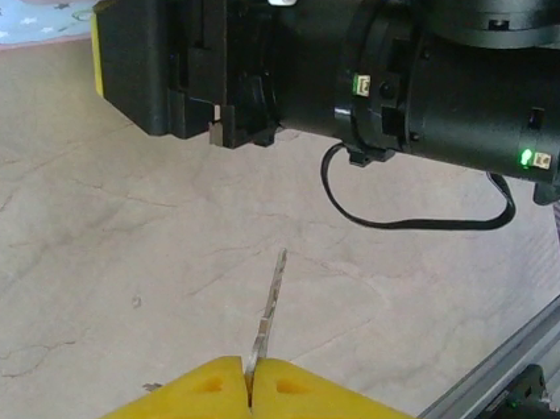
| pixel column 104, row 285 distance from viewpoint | 0.25 meters. |
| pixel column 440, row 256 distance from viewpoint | 0.47 meters. |
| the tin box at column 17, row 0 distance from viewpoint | 0.18 meters. |
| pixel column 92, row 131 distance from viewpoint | 0.25 meters. |
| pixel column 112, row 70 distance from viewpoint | 0.20 meters. |
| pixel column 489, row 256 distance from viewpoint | 0.54 meters. |
